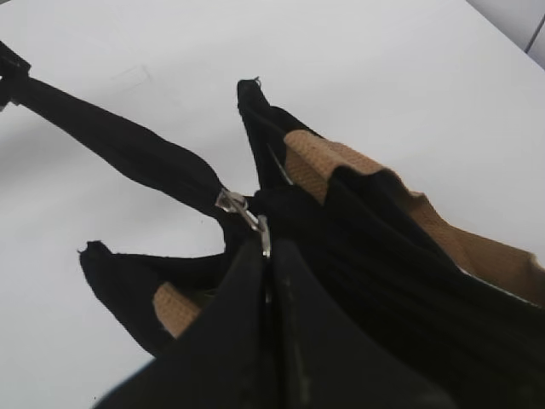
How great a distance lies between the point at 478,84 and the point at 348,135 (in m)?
0.13

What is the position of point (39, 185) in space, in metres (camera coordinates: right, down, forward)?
(-0.224, -0.004, 0.402)

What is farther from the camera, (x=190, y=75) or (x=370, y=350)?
(x=190, y=75)

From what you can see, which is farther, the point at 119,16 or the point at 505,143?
the point at 119,16

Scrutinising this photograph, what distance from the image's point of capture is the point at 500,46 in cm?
40.0

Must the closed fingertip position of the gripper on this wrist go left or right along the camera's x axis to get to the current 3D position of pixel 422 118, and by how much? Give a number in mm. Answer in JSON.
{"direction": "right", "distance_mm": 133}

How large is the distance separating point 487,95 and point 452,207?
118 mm

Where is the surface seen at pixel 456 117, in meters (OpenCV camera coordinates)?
(0.160, -0.063, 0.370)

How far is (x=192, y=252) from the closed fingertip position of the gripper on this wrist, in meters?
0.24

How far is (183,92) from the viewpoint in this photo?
431mm

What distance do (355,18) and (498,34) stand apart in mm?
139

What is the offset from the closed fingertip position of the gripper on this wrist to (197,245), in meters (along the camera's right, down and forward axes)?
(-0.064, 0.022, 0.229)

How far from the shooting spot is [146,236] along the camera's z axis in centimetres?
36.1

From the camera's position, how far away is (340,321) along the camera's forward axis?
0.08 meters

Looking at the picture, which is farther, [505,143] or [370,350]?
[505,143]

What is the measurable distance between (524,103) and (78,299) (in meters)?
0.41

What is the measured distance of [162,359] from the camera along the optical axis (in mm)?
67

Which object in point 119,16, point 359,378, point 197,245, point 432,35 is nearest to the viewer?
point 359,378

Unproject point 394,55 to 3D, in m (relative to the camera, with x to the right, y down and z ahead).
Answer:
(0.118, -0.130, 0.411)

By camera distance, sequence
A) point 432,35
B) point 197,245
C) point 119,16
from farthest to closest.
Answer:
point 119,16 → point 432,35 → point 197,245

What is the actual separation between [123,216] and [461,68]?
339 millimetres

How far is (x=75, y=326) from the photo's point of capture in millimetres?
332

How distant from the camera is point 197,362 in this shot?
6.6cm

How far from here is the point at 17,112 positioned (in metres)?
0.45

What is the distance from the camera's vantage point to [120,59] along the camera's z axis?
465 mm

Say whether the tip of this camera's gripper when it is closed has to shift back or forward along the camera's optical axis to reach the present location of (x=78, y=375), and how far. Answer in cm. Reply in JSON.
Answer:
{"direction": "forward", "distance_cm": 19.4}
